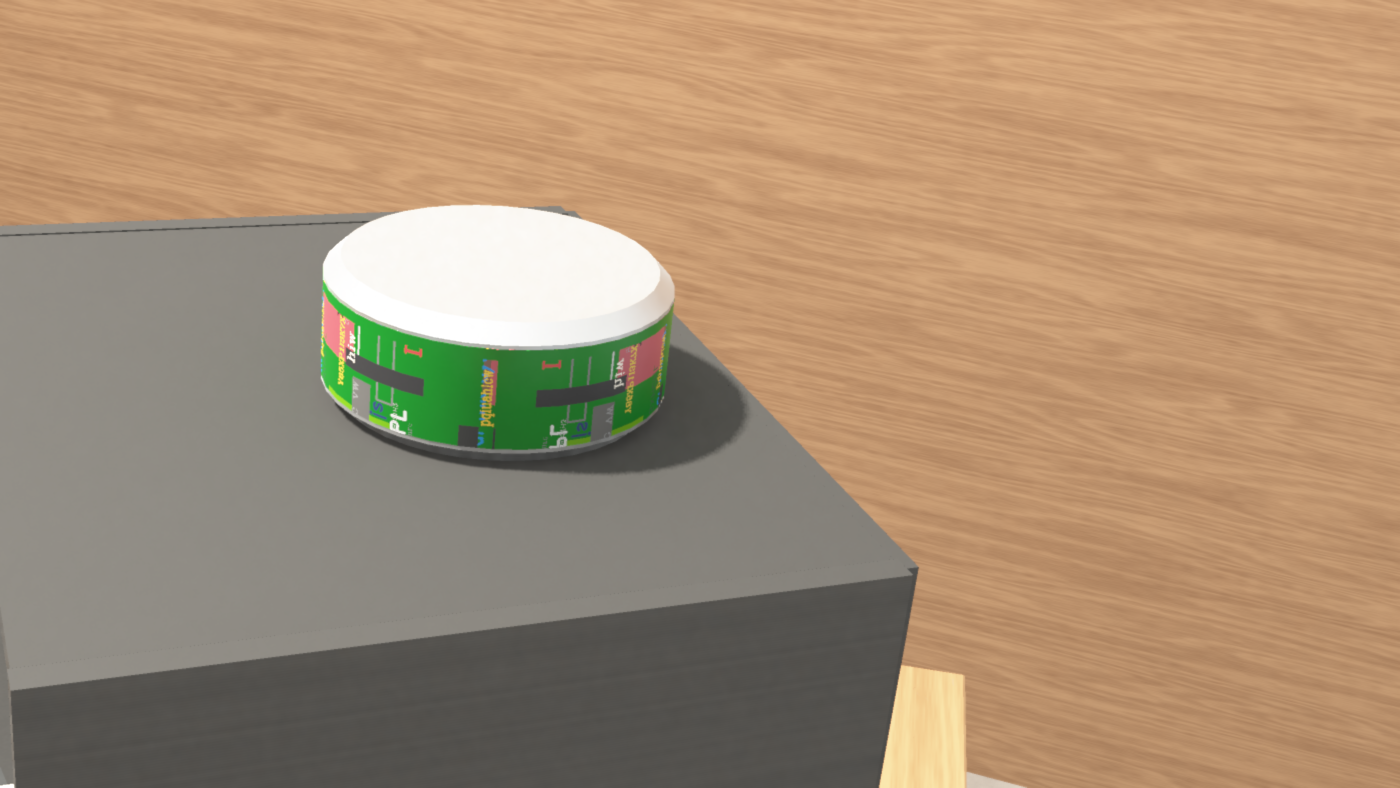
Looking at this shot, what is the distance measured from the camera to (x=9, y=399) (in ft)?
1.427

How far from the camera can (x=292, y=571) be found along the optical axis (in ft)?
1.246

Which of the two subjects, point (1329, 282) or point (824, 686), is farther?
point (1329, 282)

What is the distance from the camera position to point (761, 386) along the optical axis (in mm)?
2487

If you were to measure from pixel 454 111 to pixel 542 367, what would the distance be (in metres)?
2.100

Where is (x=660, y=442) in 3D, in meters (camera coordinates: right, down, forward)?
(-0.010, 0.012, 0.451)

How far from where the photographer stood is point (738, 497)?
16.92 inches

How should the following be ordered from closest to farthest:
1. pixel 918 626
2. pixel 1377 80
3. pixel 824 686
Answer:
pixel 824 686
pixel 1377 80
pixel 918 626

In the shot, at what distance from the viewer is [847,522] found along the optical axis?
424 millimetres

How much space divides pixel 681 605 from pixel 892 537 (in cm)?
215.2

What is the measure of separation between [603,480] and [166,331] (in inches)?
5.09

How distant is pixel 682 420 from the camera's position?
464mm

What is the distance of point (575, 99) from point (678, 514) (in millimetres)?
2039

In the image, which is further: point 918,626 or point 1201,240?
point 918,626

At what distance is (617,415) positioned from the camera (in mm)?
439

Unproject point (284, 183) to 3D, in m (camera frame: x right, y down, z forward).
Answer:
(-0.574, -0.291, 2.586)

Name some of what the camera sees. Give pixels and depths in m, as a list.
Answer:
- can (495, 331): 0.418 m

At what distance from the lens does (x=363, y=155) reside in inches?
99.73
